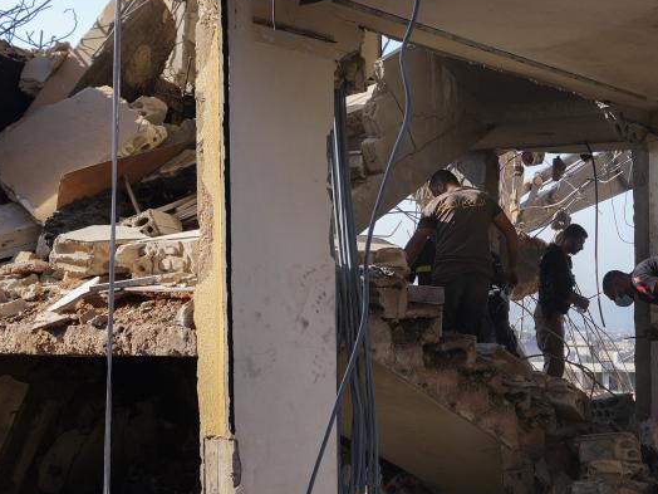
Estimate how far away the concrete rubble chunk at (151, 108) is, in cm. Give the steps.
Endpoints: (135, 99), (165, 121)
True span ≈ 27.9 cm
Span in the image = √((165 - 135)² + (121 - 99)²) = 37 px
Focal length ≈ 1120 px
Distance from the camera = focal length · true span / span in the image = 1120 · 27.9 / 37 = 844.5 cm
